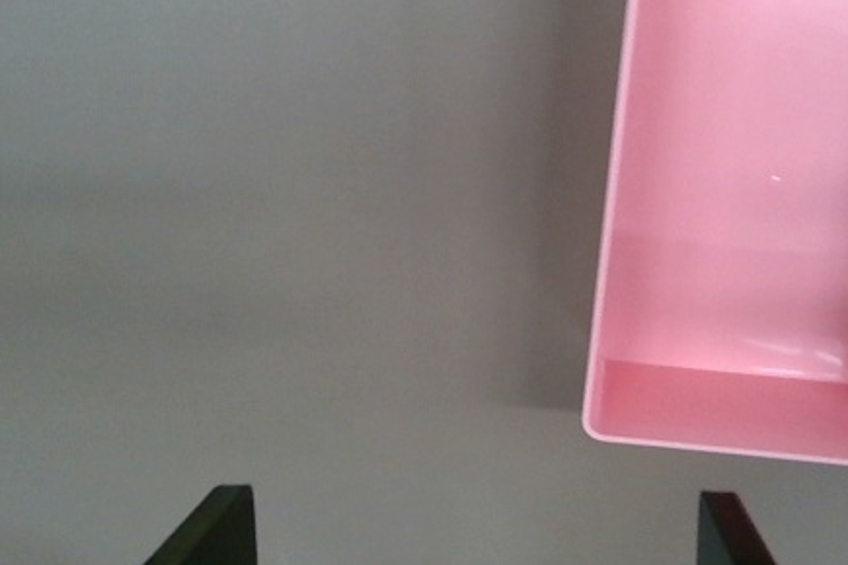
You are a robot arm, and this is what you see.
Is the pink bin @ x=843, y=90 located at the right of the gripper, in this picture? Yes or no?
yes
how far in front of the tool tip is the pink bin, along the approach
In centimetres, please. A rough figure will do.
36 cm
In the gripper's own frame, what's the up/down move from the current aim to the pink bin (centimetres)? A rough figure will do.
up 11 cm
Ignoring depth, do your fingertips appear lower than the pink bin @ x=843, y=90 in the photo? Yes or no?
yes
